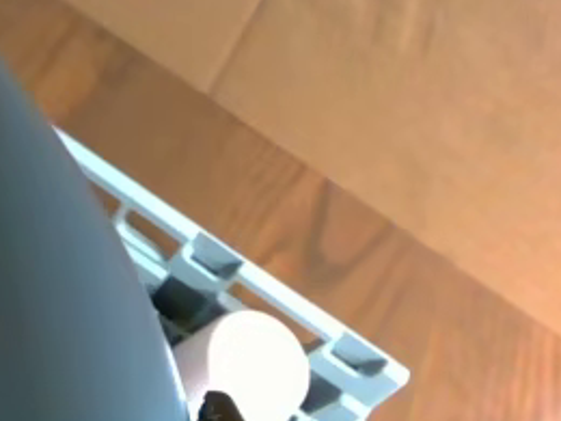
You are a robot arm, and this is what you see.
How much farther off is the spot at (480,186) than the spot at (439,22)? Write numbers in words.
Eight centimetres.
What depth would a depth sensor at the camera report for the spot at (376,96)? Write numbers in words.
Fifty-one centimetres.
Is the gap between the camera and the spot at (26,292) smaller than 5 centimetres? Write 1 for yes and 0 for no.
0
